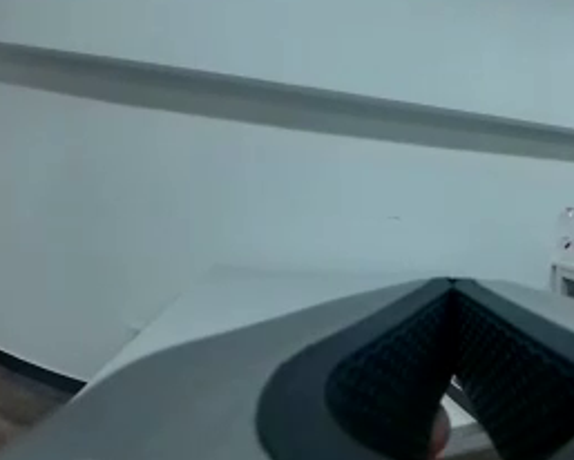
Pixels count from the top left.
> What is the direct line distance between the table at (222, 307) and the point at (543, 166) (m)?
roughly 1.52 m
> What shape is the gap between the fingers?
The gap is roughly triangular, narrowing to a point at the top.
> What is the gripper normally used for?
It is normally used for grasping and holding objects.
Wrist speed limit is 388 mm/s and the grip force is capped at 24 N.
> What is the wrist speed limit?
The wrist speed limit is 388 mm/s.
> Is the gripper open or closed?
The gripper's fingertips are touching, so it looks closed.
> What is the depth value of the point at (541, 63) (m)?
Roughly 1.14 m.
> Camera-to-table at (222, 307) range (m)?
Around 0.97 m.
